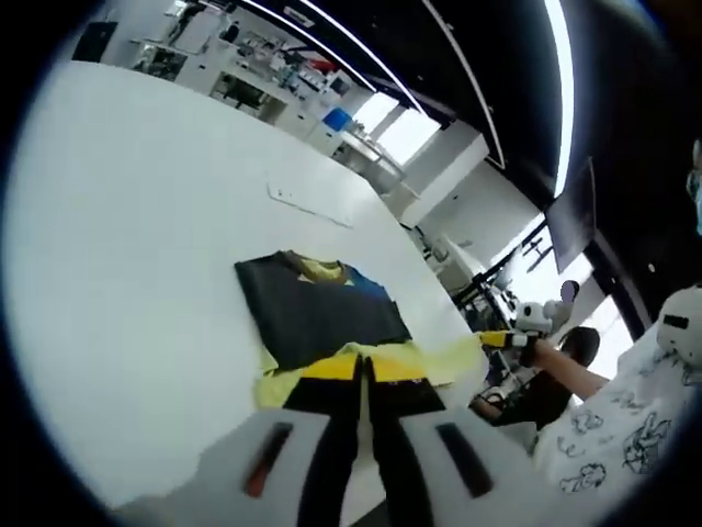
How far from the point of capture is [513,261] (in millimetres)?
878

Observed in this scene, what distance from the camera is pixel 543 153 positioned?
2635 mm

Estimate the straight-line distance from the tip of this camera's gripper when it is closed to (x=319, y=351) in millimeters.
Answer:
183

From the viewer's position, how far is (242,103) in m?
2.307

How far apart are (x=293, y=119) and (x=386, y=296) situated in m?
2.234

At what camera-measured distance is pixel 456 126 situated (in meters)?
4.052

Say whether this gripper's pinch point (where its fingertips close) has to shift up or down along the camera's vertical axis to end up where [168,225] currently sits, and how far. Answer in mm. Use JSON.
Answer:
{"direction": "up", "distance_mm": 95}

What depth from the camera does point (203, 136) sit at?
1.419 ft

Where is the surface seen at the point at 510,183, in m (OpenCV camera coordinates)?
(3.458, -1.694, 4.325)

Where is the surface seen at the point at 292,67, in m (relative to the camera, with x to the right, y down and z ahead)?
(-1.796, -4.978, 4.338)

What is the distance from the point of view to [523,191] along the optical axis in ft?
13.489

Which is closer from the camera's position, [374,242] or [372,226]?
[374,242]

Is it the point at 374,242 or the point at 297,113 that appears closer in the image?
the point at 374,242

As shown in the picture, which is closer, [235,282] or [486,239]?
[235,282]

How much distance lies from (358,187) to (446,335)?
0.792m

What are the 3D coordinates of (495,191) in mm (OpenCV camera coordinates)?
(3115, -1523, 4551)

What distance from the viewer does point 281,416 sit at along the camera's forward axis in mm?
61

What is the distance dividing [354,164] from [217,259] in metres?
3.221

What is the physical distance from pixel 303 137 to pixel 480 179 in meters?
4.383

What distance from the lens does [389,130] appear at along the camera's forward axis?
607.9cm

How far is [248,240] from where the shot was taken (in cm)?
34.5

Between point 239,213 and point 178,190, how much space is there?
0.126m

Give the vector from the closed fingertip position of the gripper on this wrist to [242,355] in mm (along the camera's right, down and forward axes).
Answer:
(-128, 57, 91)

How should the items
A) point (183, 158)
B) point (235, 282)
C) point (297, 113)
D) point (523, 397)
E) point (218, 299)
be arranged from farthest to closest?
1. point (297, 113)
2. point (523, 397)
3. point (183, 158)
4. point (235, 282)
5. point (218, 299)

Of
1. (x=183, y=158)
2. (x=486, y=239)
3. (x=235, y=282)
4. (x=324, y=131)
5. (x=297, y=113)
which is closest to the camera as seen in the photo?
(x=235, y=282)

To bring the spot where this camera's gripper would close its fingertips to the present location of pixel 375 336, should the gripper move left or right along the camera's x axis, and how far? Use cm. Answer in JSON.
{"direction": "right", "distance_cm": 2.8}

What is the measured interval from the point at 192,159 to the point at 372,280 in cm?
49.3
